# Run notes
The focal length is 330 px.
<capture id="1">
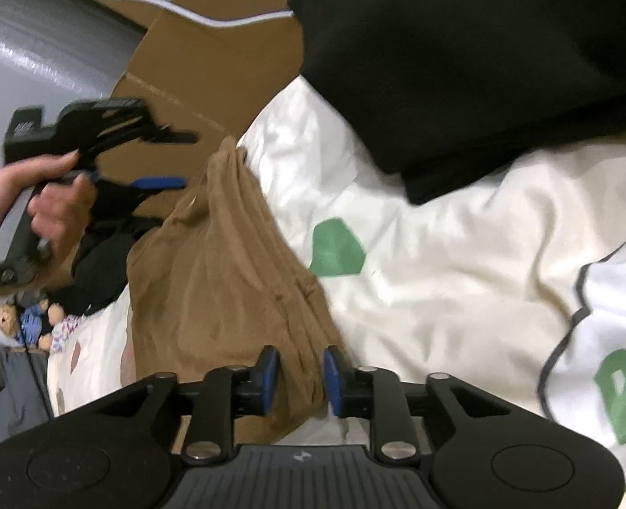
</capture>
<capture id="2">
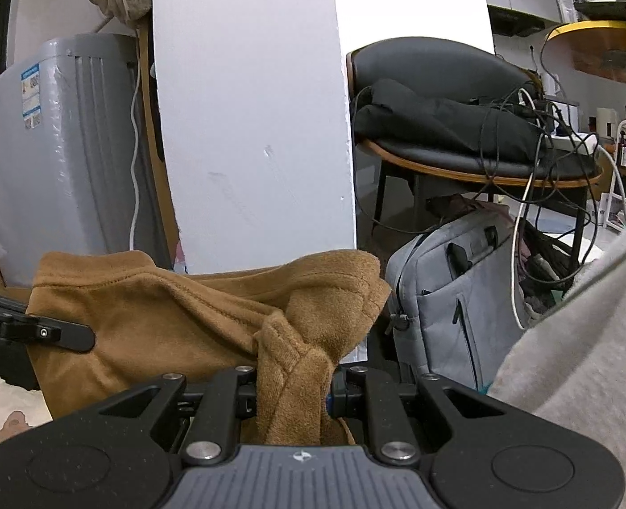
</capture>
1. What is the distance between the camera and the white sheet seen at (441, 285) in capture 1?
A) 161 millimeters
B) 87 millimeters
A)
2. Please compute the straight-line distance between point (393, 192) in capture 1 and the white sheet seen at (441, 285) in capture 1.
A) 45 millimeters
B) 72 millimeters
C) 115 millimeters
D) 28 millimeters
B)
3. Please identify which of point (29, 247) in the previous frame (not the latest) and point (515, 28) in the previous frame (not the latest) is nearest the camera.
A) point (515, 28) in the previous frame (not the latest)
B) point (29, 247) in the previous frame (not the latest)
A)
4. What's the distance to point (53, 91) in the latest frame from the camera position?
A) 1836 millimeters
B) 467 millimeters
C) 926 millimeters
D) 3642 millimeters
B)
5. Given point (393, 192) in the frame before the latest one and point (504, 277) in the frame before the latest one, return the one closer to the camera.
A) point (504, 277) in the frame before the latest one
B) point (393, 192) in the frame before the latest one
A)
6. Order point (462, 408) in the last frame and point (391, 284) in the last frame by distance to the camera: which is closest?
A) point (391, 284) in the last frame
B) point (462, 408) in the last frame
B)
